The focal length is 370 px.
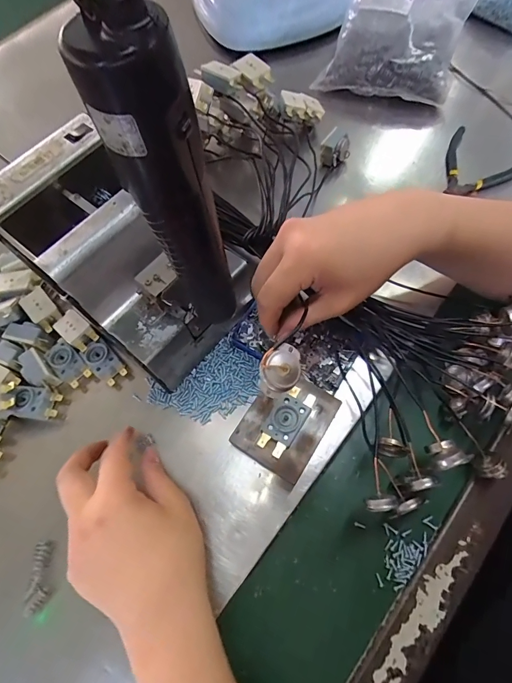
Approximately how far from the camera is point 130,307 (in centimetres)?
30.4

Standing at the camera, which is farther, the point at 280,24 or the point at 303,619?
the point at 280,24

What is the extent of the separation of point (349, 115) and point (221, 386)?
0.43 m

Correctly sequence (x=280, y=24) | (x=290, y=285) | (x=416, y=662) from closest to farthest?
1. (x=290, y=285)
2. (x=416, y=662)
3. (x=280, y=24)

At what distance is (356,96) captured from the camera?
50.6 cm

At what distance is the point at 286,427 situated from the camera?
29.7 cm

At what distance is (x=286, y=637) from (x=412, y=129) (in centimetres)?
58.6

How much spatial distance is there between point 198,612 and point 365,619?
13.7 cm

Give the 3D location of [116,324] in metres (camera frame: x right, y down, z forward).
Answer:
(-0.112, -0.013, 0.299)

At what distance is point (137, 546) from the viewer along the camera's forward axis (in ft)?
0.81

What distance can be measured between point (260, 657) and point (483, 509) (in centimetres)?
21.5

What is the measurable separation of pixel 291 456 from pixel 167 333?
0.460 ft

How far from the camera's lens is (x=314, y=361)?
1.143 feet

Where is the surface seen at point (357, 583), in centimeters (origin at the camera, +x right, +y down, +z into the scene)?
(8.3, 19.7, 30.0)

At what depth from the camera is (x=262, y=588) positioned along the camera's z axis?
0.989ft

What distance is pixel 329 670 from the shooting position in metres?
0.28

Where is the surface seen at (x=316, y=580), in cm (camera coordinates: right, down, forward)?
(4.9, 19.6, 30.4)

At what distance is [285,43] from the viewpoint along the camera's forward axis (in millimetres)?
545

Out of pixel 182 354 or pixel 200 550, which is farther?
pixel 182 354

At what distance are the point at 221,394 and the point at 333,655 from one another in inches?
8.74

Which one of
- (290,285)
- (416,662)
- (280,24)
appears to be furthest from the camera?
(280,24)

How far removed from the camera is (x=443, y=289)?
36.0 cm

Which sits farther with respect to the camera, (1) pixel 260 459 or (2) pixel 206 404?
(2) pixel 206 404
